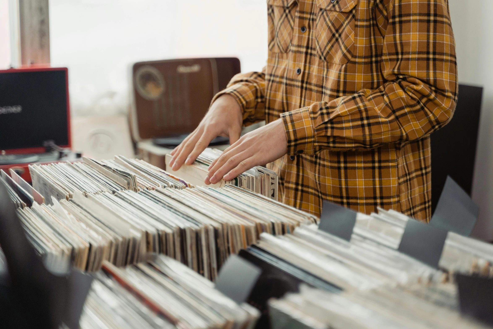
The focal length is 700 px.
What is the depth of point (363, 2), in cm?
177.8
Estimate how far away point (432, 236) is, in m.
1.165
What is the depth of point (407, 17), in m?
1.724
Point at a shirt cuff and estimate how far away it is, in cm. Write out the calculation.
Position in the image: (299, 131)
Edges: (296, 109), (303, 153)
Size in the image = sqrt((303 - 296)^2 + (153 - 109)^2) = 45 px
Actual size ≈ 11.0 cm
Distance from the camera = focal length * actual size / size in the image = 700 * 11.0 / 45 = 171.1 cm
